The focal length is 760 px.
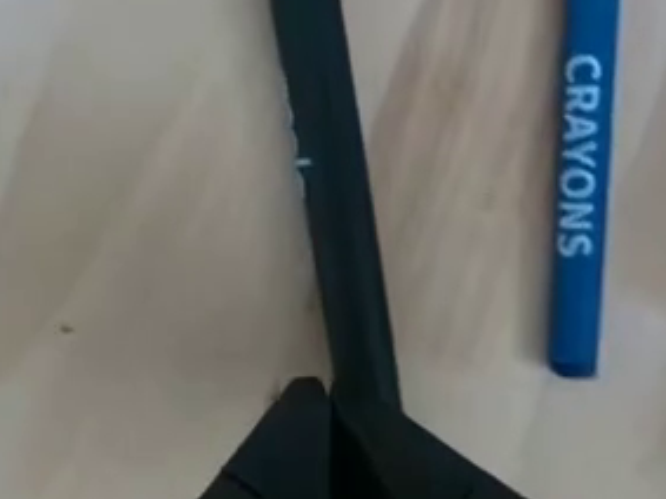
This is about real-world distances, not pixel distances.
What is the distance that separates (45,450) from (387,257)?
0.196ft

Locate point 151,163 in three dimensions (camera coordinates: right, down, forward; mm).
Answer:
(-26, -12, 107)

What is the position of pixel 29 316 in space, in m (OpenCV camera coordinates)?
(-0.043, 0.009, 0.103)

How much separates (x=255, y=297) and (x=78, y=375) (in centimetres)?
2.9

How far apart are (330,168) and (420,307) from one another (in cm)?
2.9

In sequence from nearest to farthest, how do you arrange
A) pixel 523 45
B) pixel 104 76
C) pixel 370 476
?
pixel 370 476 → pixel 104 76 → pixel 523 45

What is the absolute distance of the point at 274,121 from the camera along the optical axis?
11.3cm

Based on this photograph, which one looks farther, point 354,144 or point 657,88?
point 657,88

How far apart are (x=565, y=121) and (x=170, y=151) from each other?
0.207ft

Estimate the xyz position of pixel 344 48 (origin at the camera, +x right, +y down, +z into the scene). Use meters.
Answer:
(0.001, -0.029, 0.112)

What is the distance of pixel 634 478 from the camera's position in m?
0.15

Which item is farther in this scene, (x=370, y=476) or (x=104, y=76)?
(x=104, y=76)

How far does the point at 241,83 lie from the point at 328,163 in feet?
0.06

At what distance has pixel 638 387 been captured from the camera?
14.4 cm

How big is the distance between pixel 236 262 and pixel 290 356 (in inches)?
0.68

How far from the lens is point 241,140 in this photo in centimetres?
11.2

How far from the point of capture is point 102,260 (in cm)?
10.6

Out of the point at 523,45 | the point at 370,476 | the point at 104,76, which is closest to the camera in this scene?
the point at 370,476

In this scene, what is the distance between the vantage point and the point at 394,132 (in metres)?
0.12

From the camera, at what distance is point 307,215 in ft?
0.38

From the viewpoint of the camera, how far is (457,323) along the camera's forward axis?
128 millimetres

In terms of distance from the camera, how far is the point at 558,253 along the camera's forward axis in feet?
0.42
